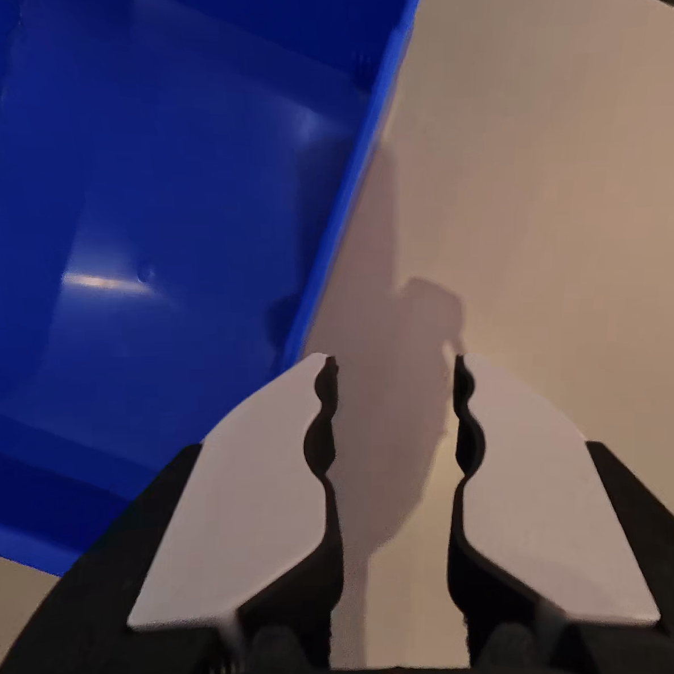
Operator: How far does the camera sit from point [509, 264] (inches)?
Robot: 9.6 in
Operator: Tell me: point [476, 644] or point [193, 613], which is nearer the camera?
Robot: Point [193, 613]
Operator: Verify: point [4, 672] has smaller depth from the camera than point [599, 290]. Write 1 for yes and 0 for no.
Robot: 1
Operator: I'd like the distance from the camera to point [283, 177]. Answer in inches.
Robot: 10.2 in
